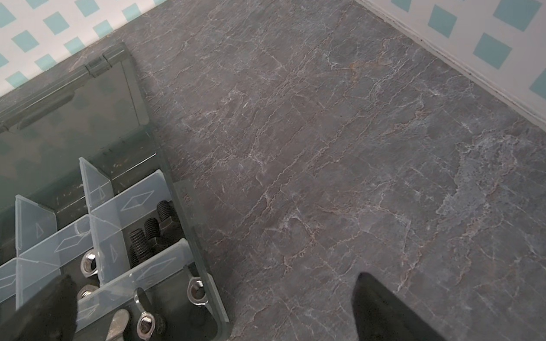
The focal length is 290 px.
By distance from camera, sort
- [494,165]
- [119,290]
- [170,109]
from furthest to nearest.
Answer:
[170,109]
[494,165]
[119,290]

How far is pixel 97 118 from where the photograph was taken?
1.171 feet

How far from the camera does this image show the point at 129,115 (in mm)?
353

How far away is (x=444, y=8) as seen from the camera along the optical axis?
35.3 centimetres

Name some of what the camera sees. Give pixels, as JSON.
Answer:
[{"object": "silver nut", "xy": [197, 292]}]

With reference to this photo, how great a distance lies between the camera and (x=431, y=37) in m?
0.393

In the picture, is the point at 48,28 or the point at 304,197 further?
the point at 48,28

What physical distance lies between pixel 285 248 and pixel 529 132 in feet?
0.743

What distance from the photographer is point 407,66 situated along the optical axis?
0.334 m

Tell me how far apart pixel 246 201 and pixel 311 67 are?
170 millimetres

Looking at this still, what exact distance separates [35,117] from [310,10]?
42.4 centimetres

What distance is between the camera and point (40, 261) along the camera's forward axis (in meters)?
0.249

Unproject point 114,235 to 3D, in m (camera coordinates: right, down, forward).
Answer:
(-0.152, 0.058, 0.263)

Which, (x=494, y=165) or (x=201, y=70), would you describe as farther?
(x=201, y=70)

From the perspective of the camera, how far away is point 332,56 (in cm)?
35.3

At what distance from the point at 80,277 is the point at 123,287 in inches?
3.33

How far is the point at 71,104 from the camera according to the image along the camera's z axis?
37.2 centimetres

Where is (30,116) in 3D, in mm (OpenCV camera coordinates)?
(-364, -73, 369)
